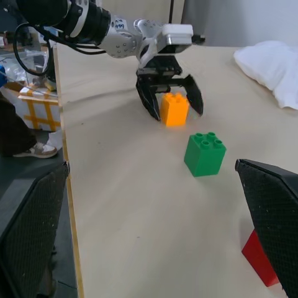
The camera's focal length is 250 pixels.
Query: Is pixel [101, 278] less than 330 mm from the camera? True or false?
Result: true
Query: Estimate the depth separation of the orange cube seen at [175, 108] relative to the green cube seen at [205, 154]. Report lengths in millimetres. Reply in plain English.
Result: The orange cube seen at [175, 108] sits 90 mm further back.
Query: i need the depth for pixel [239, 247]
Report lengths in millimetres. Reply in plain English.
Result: Somewhere near 213 mm.
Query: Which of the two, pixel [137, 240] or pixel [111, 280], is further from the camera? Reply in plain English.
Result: Pixel [137, 240], I'd say.
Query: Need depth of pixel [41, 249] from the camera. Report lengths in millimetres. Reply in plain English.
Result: It's about 72 mm away.
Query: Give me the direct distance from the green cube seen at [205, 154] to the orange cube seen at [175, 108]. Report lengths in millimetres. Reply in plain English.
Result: Around 113 mm, point to point.
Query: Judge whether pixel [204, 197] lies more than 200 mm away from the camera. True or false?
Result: true
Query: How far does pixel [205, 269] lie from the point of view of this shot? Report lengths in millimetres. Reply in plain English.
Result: Somewhere near 194 mm.
